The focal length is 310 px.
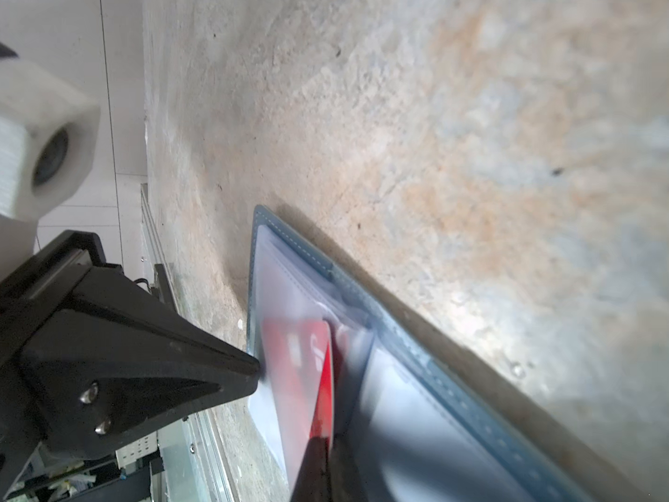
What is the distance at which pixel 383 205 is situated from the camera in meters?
0.089

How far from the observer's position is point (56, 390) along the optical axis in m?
0.101

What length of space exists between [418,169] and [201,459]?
0.346 metres

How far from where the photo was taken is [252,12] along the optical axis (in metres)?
0.149

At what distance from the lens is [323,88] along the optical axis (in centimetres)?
10.9

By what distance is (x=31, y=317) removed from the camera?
102 millimetres

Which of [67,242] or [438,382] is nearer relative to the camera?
[438,382]

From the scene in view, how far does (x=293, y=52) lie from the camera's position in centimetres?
12.3

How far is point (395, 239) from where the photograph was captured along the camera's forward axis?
0.086 meters

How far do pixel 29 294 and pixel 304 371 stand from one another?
0.354ft

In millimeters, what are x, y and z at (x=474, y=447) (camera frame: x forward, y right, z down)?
(65, 29, 39)

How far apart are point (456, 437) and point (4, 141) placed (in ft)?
0.400

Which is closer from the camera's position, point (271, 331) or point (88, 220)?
point (271, 331)

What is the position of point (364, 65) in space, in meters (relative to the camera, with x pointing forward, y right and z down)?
(0.093, 0.008, -0.048)

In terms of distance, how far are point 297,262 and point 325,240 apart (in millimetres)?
14

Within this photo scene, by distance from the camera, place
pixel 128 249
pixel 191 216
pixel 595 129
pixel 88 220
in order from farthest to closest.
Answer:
pixel 128 249, pixel 88 220, pixel 191 216, pixel 595 129

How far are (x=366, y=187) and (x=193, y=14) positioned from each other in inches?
8.66

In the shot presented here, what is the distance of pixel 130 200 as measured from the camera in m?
0.571

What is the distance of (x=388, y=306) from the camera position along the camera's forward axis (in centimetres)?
8.9

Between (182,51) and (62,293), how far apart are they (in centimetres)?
21.8

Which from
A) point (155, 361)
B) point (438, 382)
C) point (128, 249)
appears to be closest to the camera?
point (438, 382)

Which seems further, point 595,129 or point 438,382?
point 438,382

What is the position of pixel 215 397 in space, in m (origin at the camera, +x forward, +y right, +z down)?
(0.133, -0.053, 0.061)
